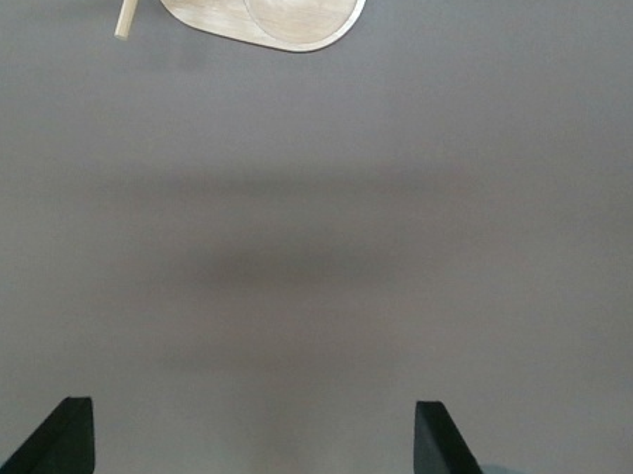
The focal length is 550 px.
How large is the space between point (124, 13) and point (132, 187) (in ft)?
0.778

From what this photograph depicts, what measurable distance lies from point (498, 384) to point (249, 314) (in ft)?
1.036

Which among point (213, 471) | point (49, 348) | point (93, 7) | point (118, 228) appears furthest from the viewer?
point (213, 471)

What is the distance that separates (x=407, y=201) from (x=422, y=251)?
0.061 metres

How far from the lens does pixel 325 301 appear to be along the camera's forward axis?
641 millimetres

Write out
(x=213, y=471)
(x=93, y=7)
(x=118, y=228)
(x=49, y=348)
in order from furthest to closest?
(x=213, y=471) > (x=49, y=348) > (x=118, y=228) > (x=93, y=7)

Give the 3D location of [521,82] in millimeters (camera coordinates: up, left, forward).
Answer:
(164, -215, 574)

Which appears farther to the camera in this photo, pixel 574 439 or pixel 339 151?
pixel 574 439

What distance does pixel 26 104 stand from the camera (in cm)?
55.5

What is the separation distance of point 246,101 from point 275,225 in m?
0.140

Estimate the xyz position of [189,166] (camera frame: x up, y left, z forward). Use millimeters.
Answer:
(77, 139, 585)

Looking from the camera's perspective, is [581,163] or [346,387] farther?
[346,387]

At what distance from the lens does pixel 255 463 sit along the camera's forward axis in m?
0.706

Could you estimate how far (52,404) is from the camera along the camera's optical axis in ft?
2.190

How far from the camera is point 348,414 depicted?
2.259ft

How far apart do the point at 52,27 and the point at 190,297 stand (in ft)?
1.070

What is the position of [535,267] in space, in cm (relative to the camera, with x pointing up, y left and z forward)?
(-3.5, -25.1, 64.0)

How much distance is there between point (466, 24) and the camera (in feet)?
1.816

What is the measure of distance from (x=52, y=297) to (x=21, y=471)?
566mm

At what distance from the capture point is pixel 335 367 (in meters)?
0.668

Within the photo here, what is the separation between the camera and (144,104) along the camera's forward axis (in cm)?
56.2

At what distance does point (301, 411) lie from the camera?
0.685 meters
